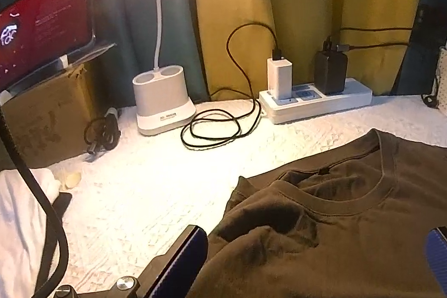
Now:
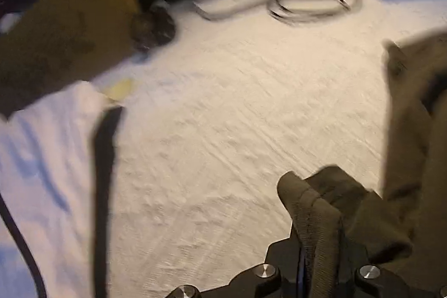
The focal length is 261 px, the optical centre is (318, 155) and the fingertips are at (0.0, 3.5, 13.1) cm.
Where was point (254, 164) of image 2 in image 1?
[127, 257]
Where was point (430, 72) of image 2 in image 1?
[240, 211]
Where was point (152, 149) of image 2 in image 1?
[81, 230]
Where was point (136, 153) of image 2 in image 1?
[72, 229]
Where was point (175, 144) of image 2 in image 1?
[93, 231]
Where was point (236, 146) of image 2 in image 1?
[122, 243]
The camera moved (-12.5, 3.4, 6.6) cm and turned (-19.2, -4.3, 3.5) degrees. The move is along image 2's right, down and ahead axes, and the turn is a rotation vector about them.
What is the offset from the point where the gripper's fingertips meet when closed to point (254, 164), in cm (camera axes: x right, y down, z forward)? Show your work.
Match in image 1: (127, 257)
Lens distortion: too large to triangulate
Depth by eye ≈ 15.8 cm
Right of the camera = (x - centre x) × depth / focal length = (254 - 318) × 15.8 / 261 = -3.9 cm
Down from the camera = (y - centre y) × depth / focal length = (164 - 155) × 15.8 / 261 = 0.5 cm
Offset = (right, down, depth) - fingertips = (-3.9, 0.5, 15.8) - (0.0, 3.5, 13.1) = (-3.9, -3.0, 2.7) cm
Would the fingertips close on that exact spot? no
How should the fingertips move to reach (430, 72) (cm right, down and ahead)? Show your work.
Match in image 1: (240, 211)
Lens distortion: too large to triangulate
Depth by eye ≈ 16.3 cm
Right of the camera ≈ 7.8 cm
Down from the camera ≈ -5.8 cm
Offset = (right, down, depth) - fingertips = (7.8, -5.8, 16.3) - (0.0, 3.5, 13.1) = (7.8, -9.3, 3.2) cm
Would the fingertips close on that exact spot? no
